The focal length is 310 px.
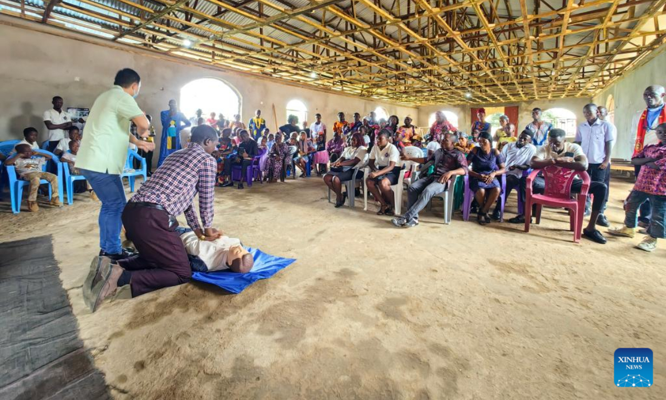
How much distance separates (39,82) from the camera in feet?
22.5

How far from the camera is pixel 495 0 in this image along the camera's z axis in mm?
8570

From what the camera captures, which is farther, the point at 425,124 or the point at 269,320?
the point at 425,124

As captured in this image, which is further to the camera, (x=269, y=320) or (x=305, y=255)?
(x=305, y=255)

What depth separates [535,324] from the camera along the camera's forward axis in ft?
6.01

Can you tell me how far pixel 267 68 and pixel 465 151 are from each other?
344 inches

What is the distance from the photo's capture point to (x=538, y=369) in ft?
4.81

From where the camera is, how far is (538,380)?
4.59ft

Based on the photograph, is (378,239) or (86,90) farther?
(86,90)

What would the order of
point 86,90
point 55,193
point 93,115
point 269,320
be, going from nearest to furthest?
point 269,320 → point 93,115 → point 55,193 → point 86,90

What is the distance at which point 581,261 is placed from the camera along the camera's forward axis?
110 inches

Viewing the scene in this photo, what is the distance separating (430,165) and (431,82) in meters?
10.8

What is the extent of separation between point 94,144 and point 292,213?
8.55 ft

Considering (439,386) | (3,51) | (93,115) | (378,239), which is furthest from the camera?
(3,51)

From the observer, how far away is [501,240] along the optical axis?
11.2ft

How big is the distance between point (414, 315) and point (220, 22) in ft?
23.0

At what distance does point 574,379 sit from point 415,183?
10.0 ft

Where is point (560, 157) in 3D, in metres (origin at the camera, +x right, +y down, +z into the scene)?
(2.69, -0.50, 3.63)

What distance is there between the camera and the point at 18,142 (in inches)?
193

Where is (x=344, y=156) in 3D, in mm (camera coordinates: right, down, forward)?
(201, -732, 5168)

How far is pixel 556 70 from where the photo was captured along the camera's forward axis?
34.0ft

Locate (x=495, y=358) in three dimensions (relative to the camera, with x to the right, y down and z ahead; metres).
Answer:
(0.82, 0.79, 1.54)

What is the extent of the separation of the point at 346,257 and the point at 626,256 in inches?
104
